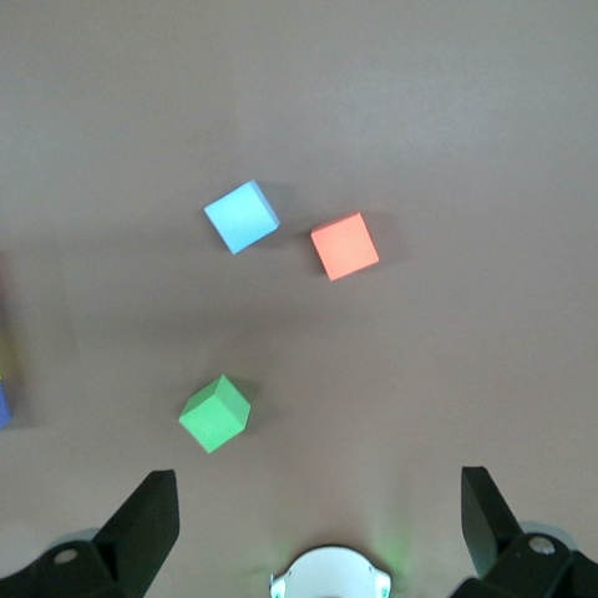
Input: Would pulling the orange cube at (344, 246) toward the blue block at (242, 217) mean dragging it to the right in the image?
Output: no
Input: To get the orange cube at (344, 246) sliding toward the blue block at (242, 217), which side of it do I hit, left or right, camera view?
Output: right
